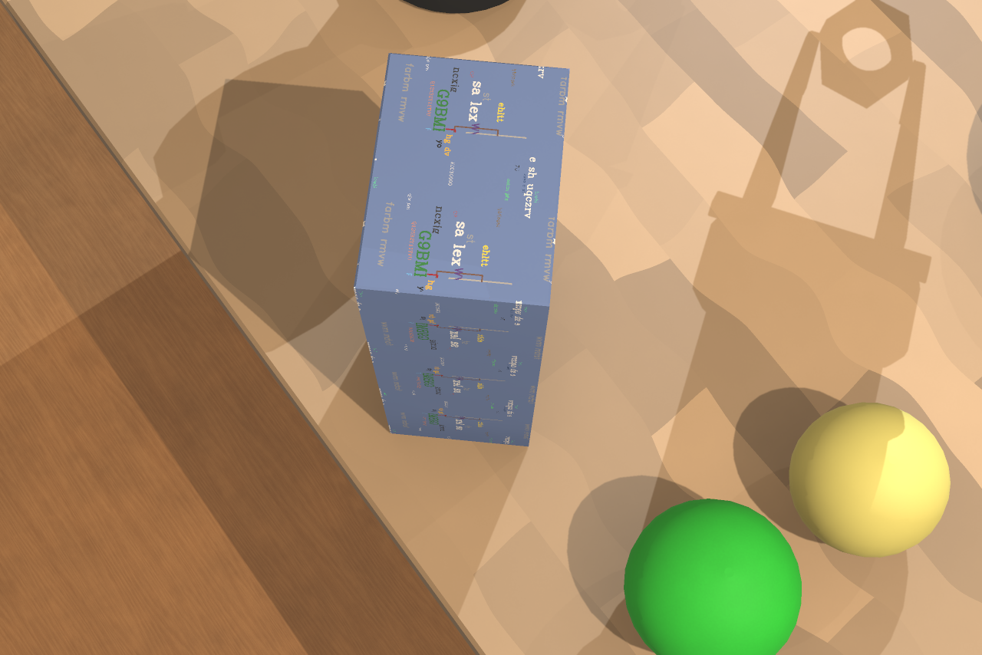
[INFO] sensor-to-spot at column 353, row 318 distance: 57.6cm
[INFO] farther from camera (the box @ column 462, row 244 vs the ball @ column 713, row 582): The ball
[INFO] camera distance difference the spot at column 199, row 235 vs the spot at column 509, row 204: 19.0cm
